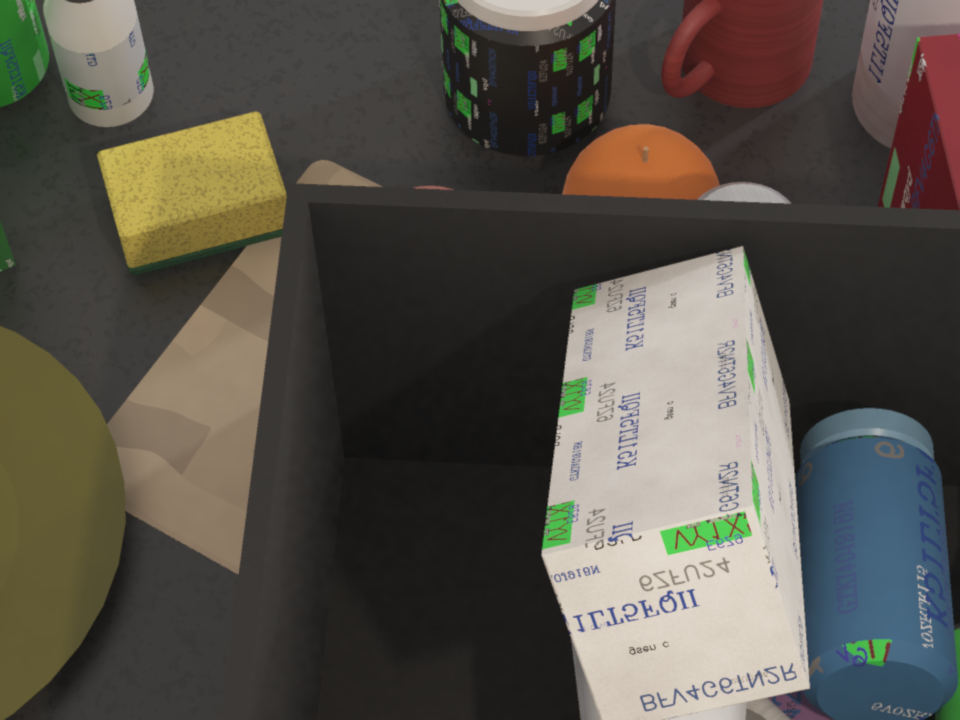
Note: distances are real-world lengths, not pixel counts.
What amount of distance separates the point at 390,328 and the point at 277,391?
0.439 feet

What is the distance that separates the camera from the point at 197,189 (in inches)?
45.24

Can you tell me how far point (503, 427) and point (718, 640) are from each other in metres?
0.333

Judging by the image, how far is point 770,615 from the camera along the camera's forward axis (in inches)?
29.37

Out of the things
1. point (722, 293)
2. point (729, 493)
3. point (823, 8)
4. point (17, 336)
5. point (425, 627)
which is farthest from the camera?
point (823, 8)

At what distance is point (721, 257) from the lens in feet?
2.997

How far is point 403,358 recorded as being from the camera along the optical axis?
3.359ft

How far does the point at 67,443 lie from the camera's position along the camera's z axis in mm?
1104

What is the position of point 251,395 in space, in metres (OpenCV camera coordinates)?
(-0.113, 0.018, 1.131)

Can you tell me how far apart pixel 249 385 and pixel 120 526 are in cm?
10.3

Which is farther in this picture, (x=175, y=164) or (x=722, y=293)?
(x=175, y=164)

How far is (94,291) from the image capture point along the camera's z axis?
1164 mm

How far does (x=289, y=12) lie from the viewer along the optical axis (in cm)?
125.6

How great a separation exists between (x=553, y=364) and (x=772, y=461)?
0.214 m

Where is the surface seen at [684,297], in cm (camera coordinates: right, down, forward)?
(8.0, -2.4, 89.0)

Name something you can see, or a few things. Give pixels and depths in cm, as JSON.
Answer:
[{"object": "jar", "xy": [874, 568], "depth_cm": 92.2}, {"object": "mug", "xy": [742, 50], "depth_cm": 117.7}]

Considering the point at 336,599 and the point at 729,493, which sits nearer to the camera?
the point at 729,493

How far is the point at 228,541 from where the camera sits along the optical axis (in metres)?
1.090
